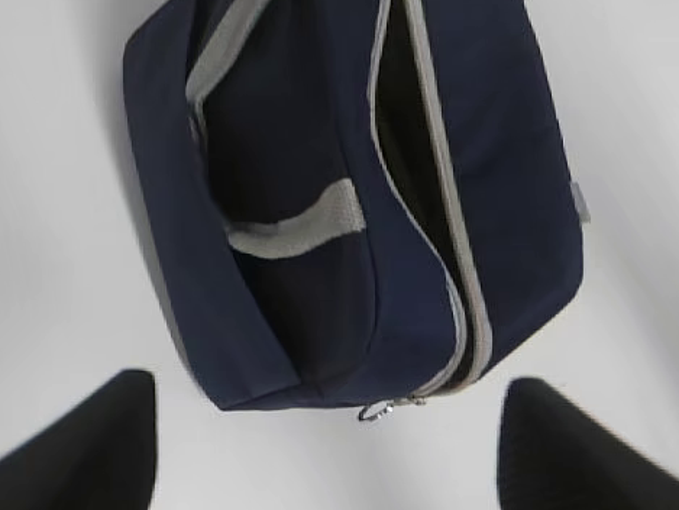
Input: What is the depth gap between the gripper fingertips and the grey strap at (335, 218), along the approach direction only (millimeters)?
Output: ~159 mm
Input: Check whether the bag at (345, 128) sits less than 200 mm away from the jaw tips. Write 1 for yes and 0 for no.
Output: 1
